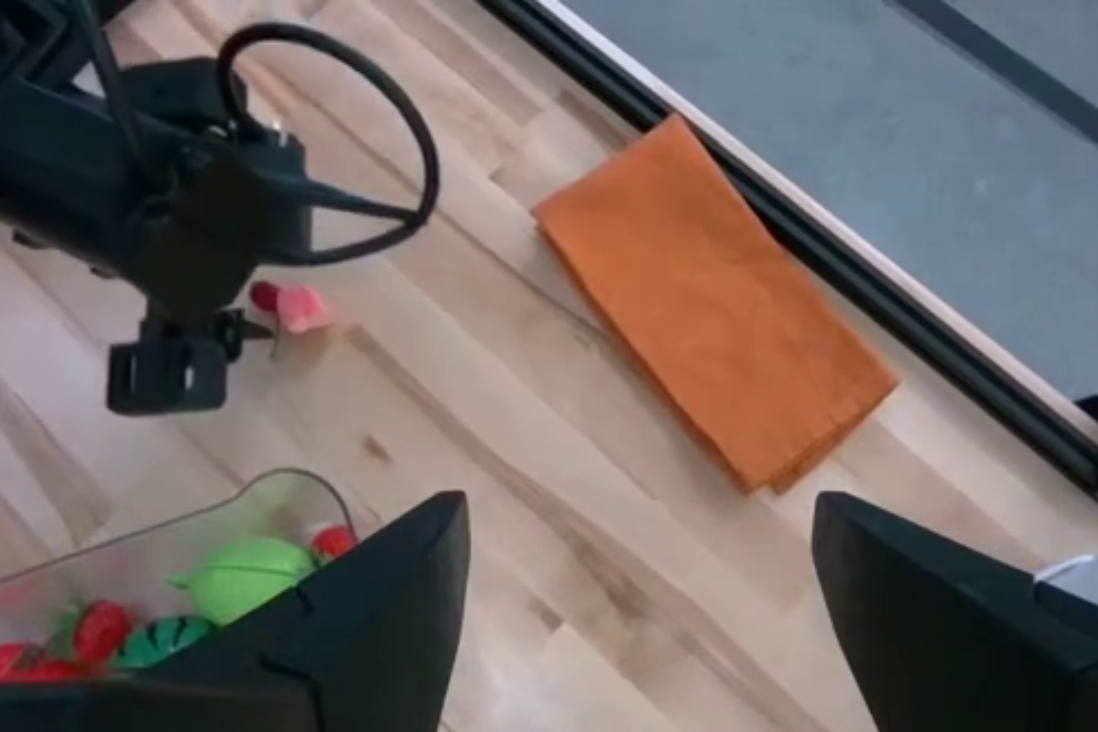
Question: Would you say the orange cloth at (x=771, y=378) is wider than 18 centimeters? Write 1 for yes and 0 for no.
Answer: 0

Question: Right or left? Which way must the orange cloth at (x=771, y=378) be moved for it to appear horizontally centred in the photo?
Answer: left

